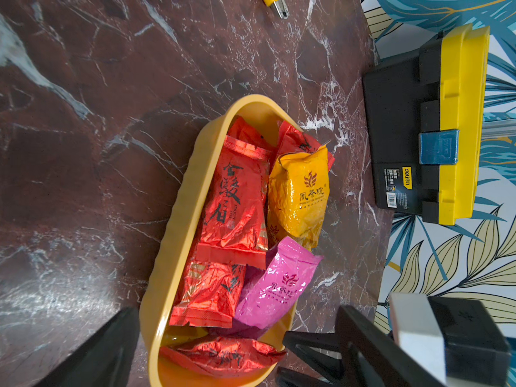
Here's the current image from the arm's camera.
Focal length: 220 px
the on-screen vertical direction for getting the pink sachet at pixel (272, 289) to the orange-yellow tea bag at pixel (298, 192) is up
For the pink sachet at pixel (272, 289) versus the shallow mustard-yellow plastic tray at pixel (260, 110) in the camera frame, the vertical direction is down.
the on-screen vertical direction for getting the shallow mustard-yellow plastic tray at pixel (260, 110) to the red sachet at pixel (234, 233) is down
